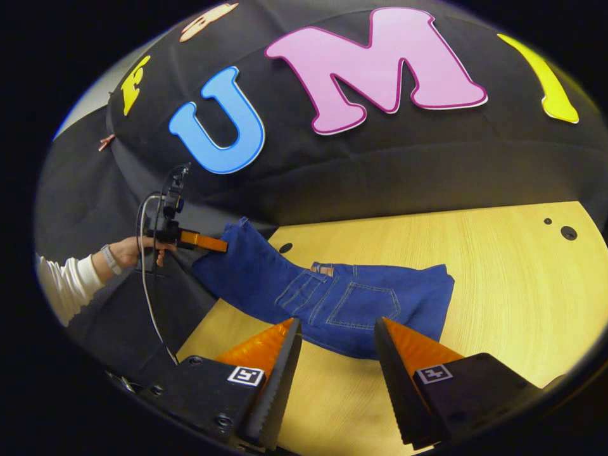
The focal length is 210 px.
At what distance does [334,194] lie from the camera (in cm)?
55.8

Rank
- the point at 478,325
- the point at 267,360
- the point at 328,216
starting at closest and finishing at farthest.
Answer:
the point at 267,360
the point at 478,325
the point at 328,216

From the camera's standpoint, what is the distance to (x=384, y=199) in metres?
0.513

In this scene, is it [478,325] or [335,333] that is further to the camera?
[335,333]

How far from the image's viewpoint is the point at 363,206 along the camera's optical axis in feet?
1.845

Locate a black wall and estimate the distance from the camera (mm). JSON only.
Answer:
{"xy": [368, 165], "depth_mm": 433}

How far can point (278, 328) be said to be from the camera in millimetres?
135

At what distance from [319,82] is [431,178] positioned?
348mm

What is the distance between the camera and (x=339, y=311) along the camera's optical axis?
374mm

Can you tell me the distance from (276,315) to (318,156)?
438 millimetres

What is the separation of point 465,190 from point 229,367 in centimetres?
56.5

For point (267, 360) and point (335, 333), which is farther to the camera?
point (335, 333)

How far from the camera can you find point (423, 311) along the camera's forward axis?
0.935 feet

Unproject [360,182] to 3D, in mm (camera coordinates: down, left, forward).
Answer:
(-133, -141, 486)

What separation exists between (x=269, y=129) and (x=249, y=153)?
0.340 feet

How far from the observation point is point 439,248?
0.395 meters

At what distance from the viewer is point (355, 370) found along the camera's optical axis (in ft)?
0.851

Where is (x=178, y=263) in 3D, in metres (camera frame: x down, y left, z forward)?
(0.182, 0.598, 0.808)
